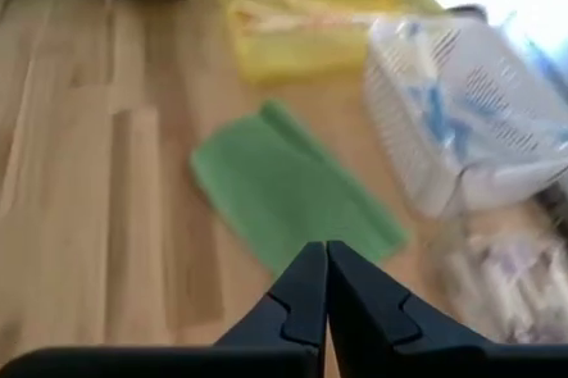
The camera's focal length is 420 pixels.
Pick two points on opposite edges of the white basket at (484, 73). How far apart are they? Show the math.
True size ≈ 16.2 cm
Edges: (375, 123), (556, 96)
Size in the image = √((556 - 375)² + (123 - 96)²) = 183 px
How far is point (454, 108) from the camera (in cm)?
40.4
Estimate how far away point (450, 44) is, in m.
0.451
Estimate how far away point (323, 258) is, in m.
0.092
